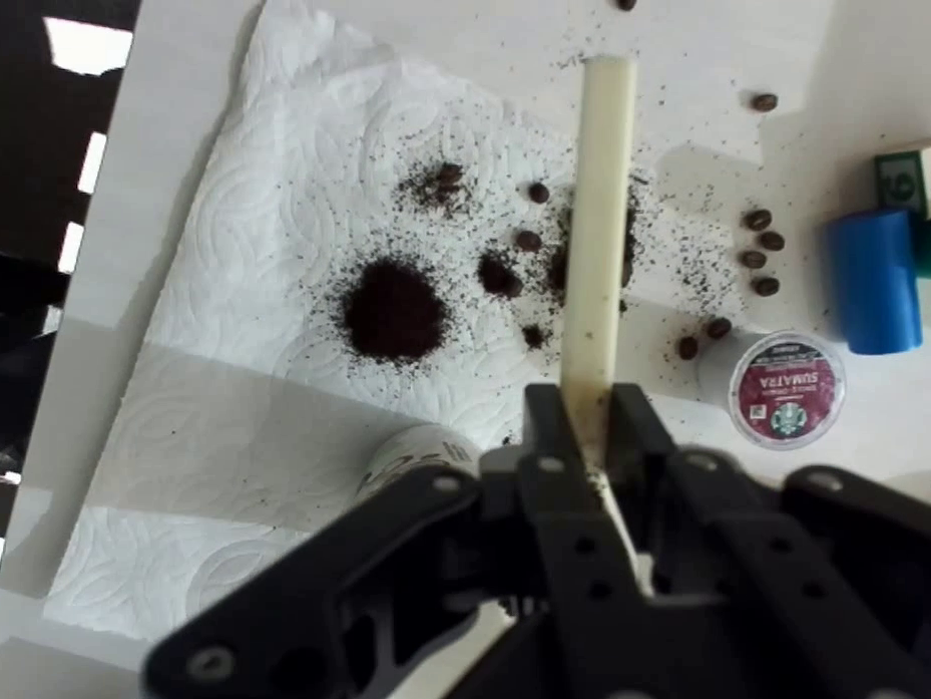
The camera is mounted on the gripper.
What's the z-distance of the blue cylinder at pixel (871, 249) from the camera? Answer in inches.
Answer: 12.2
